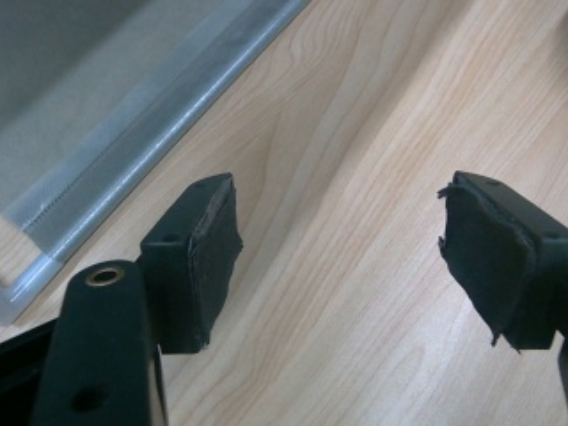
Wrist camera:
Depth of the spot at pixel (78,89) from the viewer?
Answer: About 23.1 cm.
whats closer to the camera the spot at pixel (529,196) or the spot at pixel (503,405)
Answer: The spot at pixel (503,405).
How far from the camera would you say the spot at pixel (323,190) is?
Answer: About 20.7 cm.
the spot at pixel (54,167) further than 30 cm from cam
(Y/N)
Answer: N.
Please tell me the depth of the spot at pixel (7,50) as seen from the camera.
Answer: About 24.1 cm.
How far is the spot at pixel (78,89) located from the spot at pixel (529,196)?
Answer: About 26.3 cm.
